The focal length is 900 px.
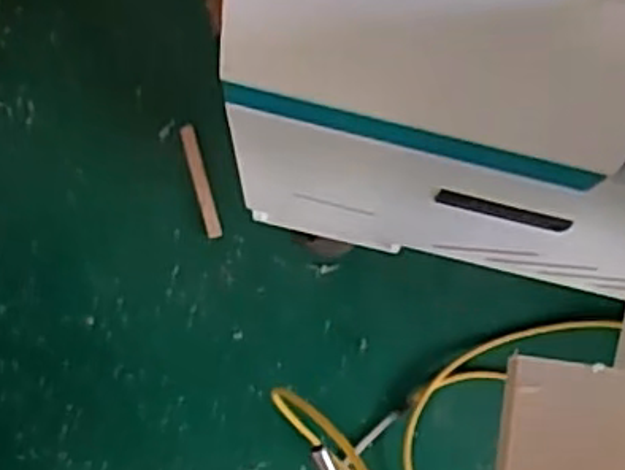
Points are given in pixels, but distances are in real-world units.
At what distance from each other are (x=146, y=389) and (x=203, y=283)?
6.83 inches

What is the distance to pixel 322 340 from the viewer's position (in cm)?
128.8

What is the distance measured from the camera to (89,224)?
131.2 centimetres

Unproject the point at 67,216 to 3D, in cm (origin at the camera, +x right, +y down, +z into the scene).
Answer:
(-35.8, -2.5, 131.7)

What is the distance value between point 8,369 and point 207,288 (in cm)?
30.8

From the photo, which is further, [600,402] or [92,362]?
[92,362]

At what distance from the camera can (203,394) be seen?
50.18 inches

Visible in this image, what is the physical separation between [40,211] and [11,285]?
11.4 cm

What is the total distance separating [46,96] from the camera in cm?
133.9

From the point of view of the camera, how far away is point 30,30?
135.2 cm

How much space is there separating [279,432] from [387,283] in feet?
0.858

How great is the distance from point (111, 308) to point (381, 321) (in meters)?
0.389

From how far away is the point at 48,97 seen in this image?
4.394 ft

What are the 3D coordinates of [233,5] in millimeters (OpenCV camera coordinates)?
(-47, -136, 558)

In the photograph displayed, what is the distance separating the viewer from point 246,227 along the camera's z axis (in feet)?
4.285

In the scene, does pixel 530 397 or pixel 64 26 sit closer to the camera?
pixel 530 397

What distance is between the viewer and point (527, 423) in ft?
1.306

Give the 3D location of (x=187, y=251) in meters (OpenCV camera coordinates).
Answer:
(-0.180, 0.025, 1.302)

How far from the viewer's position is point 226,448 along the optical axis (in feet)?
4.132

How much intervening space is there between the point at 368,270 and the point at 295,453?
279 millimetres
